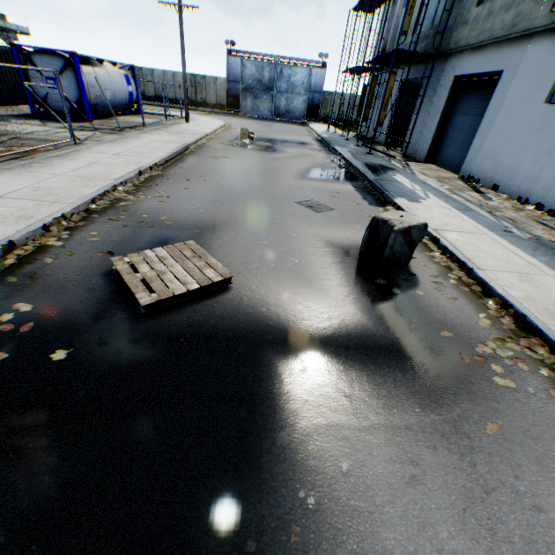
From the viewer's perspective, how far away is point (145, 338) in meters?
3.18

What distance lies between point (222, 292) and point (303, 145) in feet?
53.8

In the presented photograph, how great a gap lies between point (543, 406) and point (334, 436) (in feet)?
7.75

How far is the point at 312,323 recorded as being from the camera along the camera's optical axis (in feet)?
12.1

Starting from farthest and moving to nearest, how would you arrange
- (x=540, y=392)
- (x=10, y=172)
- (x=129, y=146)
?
(x=129, y=146) → (x=10, y=172) → (x=540, y=392)

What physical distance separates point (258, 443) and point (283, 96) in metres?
39.7

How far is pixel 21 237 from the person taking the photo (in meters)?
4.43

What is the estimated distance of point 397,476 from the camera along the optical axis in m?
2.24

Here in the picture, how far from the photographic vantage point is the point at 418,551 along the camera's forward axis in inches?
73.6

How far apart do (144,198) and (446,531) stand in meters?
7.58

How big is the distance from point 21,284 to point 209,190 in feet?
16.9

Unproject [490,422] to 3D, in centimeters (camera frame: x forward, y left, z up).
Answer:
(271, -206, -140)

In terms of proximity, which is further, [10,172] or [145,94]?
[145,94]

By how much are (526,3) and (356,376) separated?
1479cm

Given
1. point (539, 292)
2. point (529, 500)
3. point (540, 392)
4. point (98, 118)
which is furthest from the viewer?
point (98, 118)

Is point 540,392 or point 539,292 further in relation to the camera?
point 539,292

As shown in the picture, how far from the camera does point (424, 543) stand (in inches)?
75.1

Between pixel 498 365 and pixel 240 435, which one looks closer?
pixel 240 435

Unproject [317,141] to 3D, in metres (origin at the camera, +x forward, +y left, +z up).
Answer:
(20.58, -2.92, 9.93)

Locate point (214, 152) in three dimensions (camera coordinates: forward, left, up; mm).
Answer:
(12801, 2854, 5645)

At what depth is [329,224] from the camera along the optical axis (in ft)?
22.2

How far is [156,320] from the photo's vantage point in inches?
136

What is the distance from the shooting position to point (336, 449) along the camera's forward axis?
237 cm
